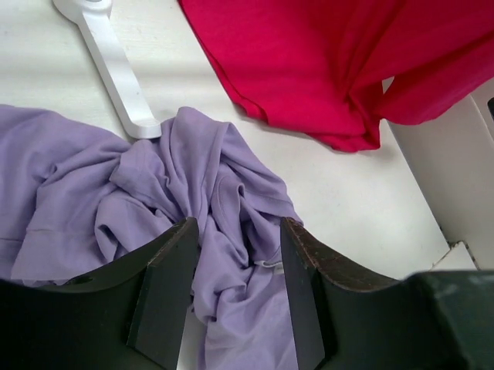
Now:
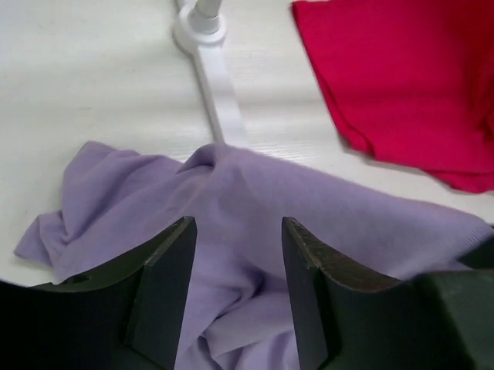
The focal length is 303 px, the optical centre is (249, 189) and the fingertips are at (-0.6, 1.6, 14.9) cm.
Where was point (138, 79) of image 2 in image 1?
[14, 41]
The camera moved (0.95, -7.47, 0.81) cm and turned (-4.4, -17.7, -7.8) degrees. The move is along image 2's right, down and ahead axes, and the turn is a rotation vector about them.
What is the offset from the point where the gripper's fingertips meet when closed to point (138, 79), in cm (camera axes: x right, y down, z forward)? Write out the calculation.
Same point in image 1: (14, 41)
Lens distortion: small
Corrected for the turn = (14, 41) rotated by (4.4, 17.7, 7.8) degrees = (152, 15)
Shift in y = 15 - 79 = -64 px
Pixels from centre = 15 - 189 = -174 px
Depth = (focal length · move down - pixels from centre · move ahead) / shift = (303 · (-7.47) - (-174) · 0.81) / (-64) = (-2263.41 - (-140.94)) / (-64) = -2122.47 / (-64) = 33.2 cm
Right of the camera = (x - centre x) · depth / focal length = (138 - 249) · 33.2 / 303 = -12.2 cm
Down from the camera = (y - centre y) · depth / focal length = (79 - 189) · 33.2 / 303 = -12.1 cm
From the fingertips = (right, down, depth) - fingertips = (-12.2, -12.1, 33.2) - (-0.6, 1.6, 14.9) = (-11.6, -13.7, 18.3) cm
Between the fingers? no
